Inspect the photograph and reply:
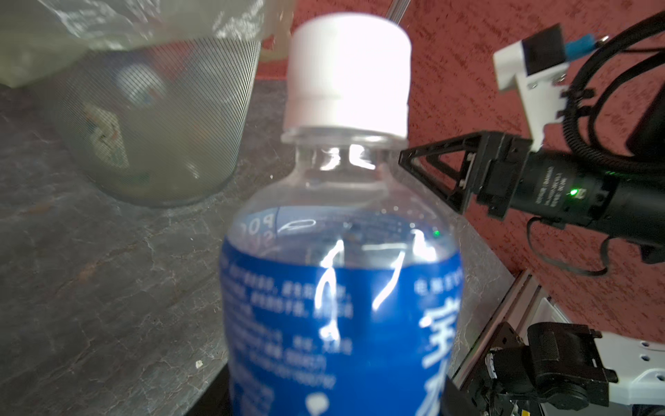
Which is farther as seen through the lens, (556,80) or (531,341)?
(531,341)

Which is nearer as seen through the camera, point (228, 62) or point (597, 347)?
point (228, 62)

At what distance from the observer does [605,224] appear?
181 mm

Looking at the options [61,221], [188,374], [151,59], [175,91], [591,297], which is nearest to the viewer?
[151,59]

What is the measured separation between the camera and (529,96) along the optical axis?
7.77 inches

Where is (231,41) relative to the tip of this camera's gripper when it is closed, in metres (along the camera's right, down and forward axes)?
(-0.086, -0.186, 0.111)

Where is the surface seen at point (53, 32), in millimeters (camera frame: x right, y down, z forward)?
(-150, -88, 127)

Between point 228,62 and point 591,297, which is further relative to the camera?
point 591,297

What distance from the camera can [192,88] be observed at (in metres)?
0.216

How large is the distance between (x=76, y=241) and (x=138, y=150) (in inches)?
5.50

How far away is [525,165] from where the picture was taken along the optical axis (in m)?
0.199

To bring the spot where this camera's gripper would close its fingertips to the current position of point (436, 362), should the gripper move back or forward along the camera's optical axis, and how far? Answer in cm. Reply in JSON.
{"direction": "back", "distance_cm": 3.5}

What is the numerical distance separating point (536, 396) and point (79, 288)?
1.916 ft

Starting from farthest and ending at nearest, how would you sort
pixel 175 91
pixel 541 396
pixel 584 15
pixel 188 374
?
pixel 584 15
pixel 541 396
pixel 188 374
pixel 175 91

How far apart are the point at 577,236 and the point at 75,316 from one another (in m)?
0.863

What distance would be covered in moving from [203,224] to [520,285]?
69.9 centimetres

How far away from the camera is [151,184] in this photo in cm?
29.4

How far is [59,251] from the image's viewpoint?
0.876ft

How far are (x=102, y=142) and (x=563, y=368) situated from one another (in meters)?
0.579

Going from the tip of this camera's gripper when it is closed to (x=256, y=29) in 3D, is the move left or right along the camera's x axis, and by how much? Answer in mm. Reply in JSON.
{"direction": "left", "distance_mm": 60}

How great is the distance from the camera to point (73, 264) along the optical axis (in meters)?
0.266

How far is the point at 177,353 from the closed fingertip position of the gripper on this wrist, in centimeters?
25.8

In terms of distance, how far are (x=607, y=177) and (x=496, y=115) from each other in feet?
1.573

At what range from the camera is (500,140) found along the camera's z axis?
18.1 centimetres

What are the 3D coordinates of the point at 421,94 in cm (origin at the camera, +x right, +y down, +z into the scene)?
(27.5, -31.6, 70.3)

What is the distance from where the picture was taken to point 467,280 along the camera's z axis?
50.2 centimetres

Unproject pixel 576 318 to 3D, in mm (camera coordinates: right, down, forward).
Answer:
(588, 249, 557)
